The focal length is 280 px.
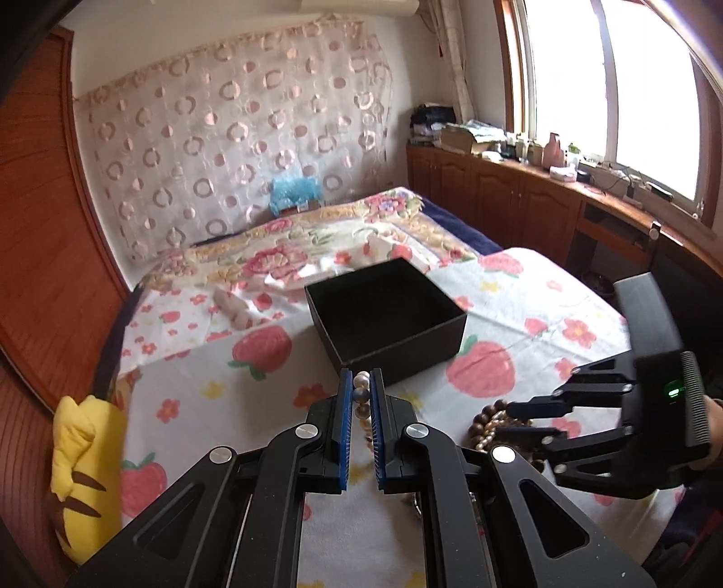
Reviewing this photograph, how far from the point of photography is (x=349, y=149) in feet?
6.04

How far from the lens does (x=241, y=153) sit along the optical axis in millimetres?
1575

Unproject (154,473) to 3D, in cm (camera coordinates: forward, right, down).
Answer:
(18.4, -20.8, 16.7)

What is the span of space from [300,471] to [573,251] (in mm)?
1535

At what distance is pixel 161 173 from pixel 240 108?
700mm

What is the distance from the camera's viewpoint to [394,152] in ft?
6.51

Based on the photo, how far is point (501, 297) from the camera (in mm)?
345

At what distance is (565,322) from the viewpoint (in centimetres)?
29.4

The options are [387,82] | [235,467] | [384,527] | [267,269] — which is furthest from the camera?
[387,82]

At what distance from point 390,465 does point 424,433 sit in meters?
0.01

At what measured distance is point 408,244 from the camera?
105.2 centimetres

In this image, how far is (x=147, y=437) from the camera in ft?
0.71

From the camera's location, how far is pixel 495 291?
357 millimetres

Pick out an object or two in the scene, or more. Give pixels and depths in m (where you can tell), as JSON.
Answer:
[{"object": "pearl necklace", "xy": [362, 398]}, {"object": "box", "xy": [384, 317], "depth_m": 0.338}]

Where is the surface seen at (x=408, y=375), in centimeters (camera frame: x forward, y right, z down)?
(26.4, 4.6, 6.6)

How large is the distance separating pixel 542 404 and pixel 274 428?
23.2 centimetres

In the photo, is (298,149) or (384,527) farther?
(298,149)

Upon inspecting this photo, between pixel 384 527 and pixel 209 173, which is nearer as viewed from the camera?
pixel 384 527
